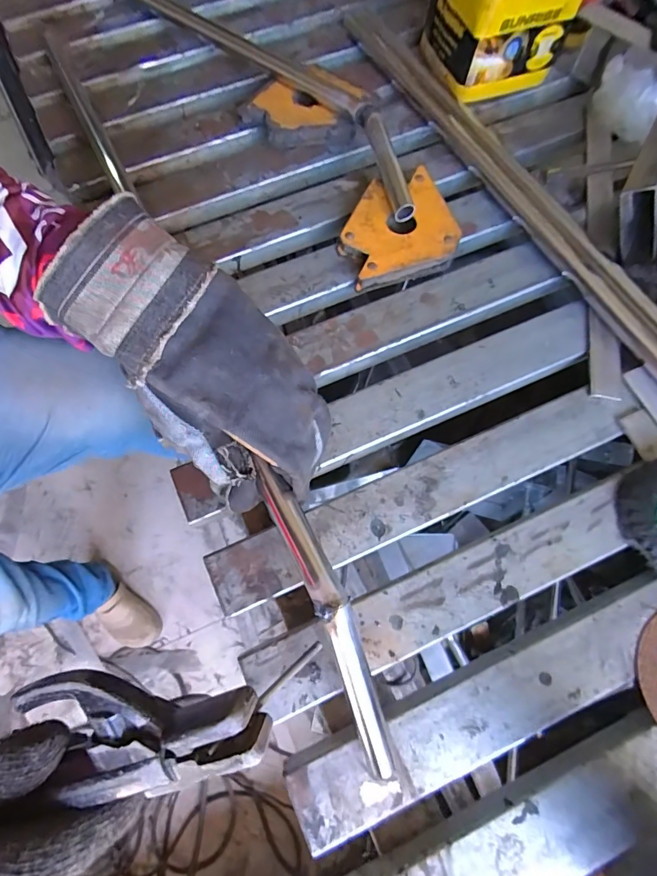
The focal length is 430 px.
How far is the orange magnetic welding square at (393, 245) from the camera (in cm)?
41.0
